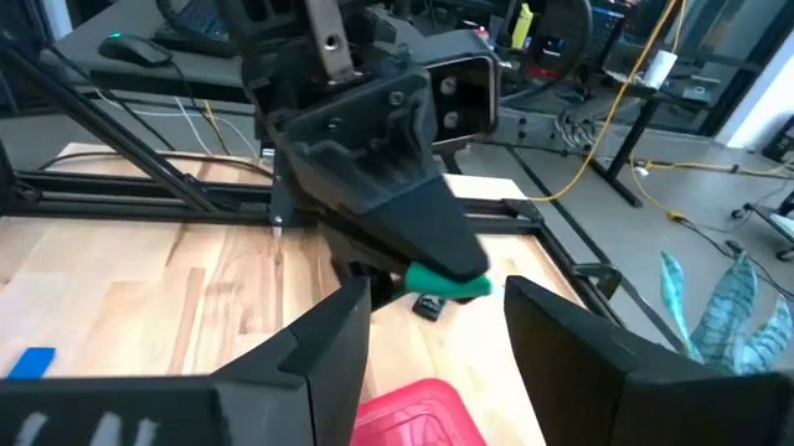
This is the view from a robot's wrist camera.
Operator: In this wrist-cam shot, is the tiny blue eraser on the left or the right side of the fingers? Tell me briefly.
Robot: Left, no doubt.
Operator: In the wrist cam, what up/down offset separates the end effector's pointing axis from the tiny blue eraser? No need to be exact. Tell me briefly.
Robot: I'd say 17 cm down.
Operator: How much farther forward along the gripper's axis is the tiny blue eraser than the fingertips? No need to be exact. Tell me briefly.
Robot: 17 cm along the approach axis.
